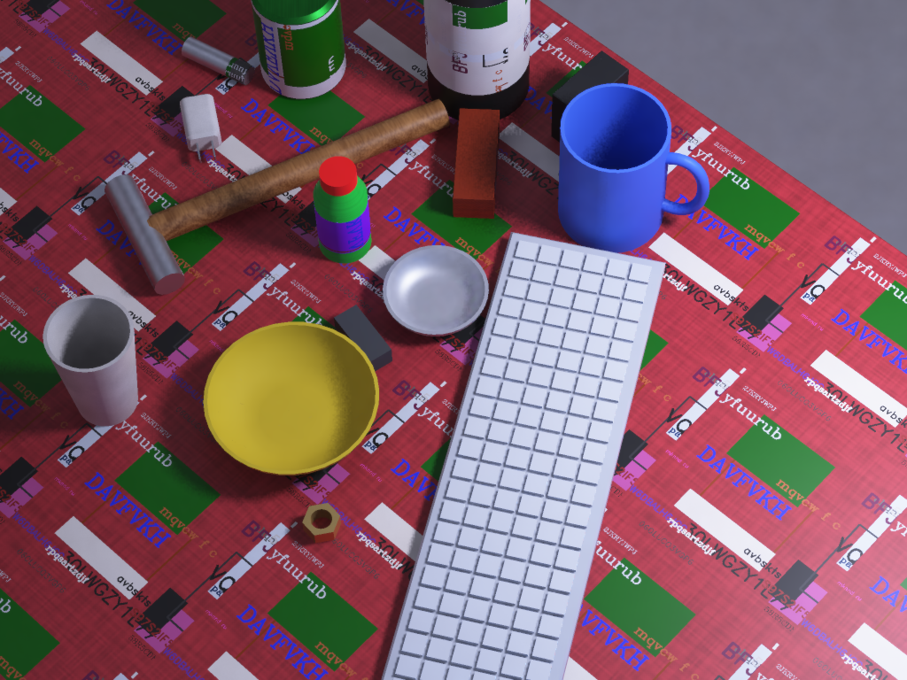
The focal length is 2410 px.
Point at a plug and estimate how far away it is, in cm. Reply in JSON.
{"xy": [200, 123], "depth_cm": 203.7}
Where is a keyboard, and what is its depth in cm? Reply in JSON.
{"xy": [528, 467], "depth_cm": 187.0}
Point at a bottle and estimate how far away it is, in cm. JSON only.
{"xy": [342, 212], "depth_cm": 192.7}
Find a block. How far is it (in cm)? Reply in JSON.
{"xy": [476, 163], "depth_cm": 200.4}
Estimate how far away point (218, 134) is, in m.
2.036
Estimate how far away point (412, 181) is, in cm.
203.0
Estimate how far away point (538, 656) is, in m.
1.783
